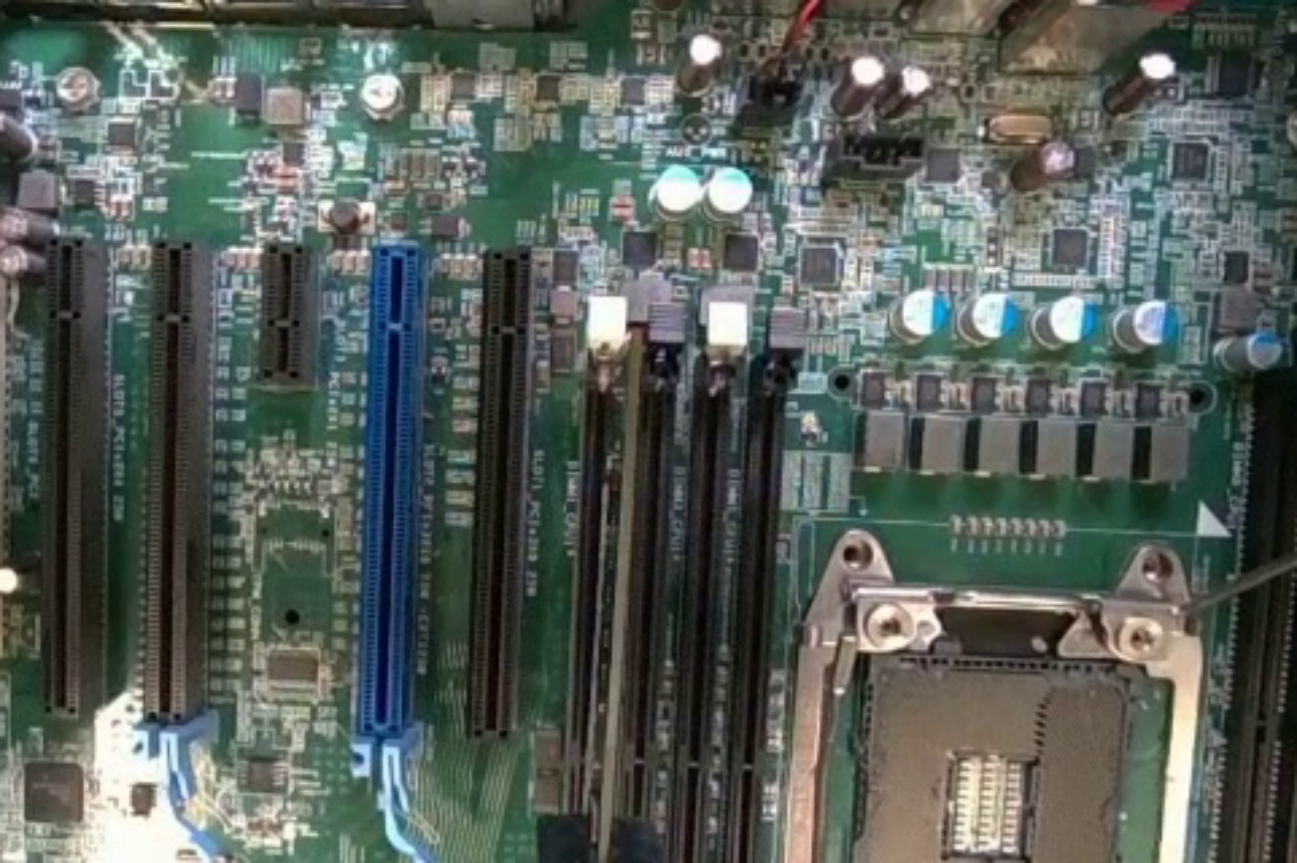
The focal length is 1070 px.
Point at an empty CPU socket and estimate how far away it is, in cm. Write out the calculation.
Pixel: (988, 796)
Opposite edges: (867, 796), (1118, 813)
Size in pixels = √((1118 - 867)² + (813 - 796)²) = 252 px
Real size ≈ 4.8 cm
Distance = focal length · real size / size in pixels = 1070 · 4.8 / 252 = 20.4 cm
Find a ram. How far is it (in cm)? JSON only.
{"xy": [610, 732], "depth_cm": 20.0}
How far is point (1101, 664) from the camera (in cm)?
20.0
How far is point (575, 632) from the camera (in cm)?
20.4
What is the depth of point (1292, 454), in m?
0.195
